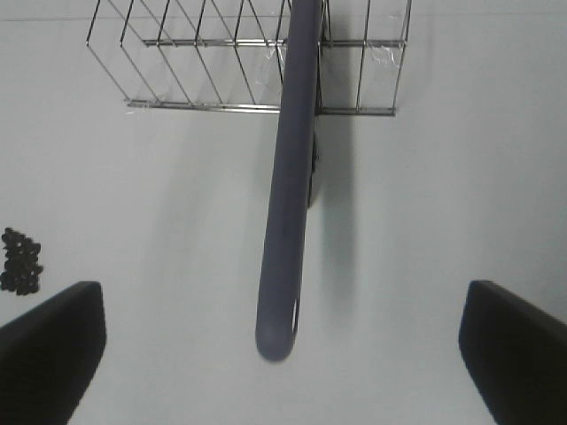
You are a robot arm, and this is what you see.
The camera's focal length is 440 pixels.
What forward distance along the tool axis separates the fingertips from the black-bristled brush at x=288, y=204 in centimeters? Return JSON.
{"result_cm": 16.8}
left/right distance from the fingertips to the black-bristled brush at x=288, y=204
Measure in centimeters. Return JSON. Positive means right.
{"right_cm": 0.6}
